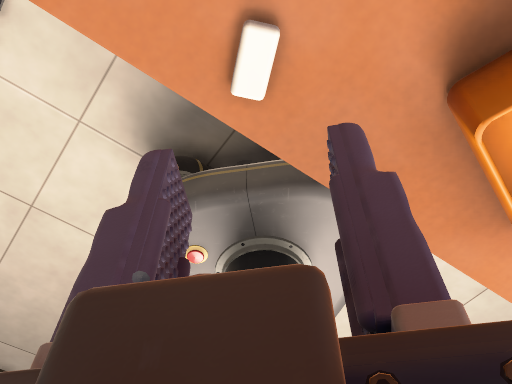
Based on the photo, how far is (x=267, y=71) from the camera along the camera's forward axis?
9.37 inches

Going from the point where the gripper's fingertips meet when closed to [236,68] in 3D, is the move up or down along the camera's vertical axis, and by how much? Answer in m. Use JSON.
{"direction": "up", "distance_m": 0.055}

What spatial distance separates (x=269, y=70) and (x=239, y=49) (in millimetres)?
18

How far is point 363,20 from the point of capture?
0.232 metres

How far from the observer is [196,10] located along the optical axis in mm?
230

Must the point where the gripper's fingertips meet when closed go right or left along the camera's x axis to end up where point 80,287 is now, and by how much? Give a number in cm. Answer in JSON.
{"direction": "left", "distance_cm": 3.8}

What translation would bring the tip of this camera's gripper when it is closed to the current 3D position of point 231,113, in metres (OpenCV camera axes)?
(-0.013, -0.036, 0.103)

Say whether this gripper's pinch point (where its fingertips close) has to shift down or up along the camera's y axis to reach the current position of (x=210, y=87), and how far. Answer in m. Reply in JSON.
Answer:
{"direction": "up", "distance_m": 0.048}

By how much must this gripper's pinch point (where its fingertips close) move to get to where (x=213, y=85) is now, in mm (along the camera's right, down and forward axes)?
(-22, -49, 93)

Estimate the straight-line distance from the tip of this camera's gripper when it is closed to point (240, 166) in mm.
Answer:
767

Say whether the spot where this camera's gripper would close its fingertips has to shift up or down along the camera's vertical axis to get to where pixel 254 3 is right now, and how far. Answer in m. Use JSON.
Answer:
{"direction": "up", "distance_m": 0.083}

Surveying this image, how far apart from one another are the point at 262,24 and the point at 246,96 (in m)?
0.036

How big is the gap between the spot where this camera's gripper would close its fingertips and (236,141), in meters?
0.945

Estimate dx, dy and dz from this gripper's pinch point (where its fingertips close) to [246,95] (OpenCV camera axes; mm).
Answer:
(-5, -43, 87)

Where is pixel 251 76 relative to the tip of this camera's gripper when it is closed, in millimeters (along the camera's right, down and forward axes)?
(-2, -51, 81)

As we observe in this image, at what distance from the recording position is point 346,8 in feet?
0.751

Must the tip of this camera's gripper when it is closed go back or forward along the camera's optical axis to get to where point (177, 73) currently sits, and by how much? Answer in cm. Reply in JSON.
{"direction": "forward", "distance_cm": 9.0}

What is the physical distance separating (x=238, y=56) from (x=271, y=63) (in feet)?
0.054

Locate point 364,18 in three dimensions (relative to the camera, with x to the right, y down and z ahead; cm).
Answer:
(5.2, -8.3, 23.2)

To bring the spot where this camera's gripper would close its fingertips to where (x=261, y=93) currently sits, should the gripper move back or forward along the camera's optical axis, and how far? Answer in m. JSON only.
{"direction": "forward", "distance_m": 0.087}
